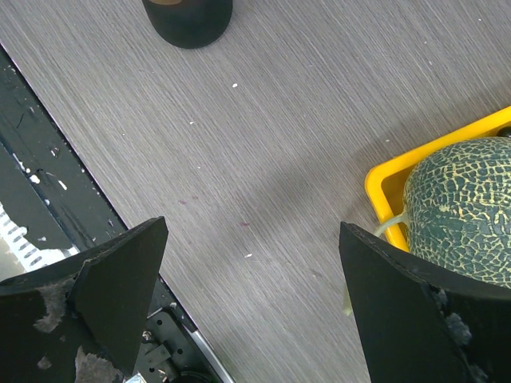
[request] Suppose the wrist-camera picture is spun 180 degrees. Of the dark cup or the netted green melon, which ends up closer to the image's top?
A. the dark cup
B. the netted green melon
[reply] B
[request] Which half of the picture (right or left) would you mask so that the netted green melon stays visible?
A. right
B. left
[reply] B
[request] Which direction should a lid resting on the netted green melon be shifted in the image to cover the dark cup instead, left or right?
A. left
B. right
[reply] A
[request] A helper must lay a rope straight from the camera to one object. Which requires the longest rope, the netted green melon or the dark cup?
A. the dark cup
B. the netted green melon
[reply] A
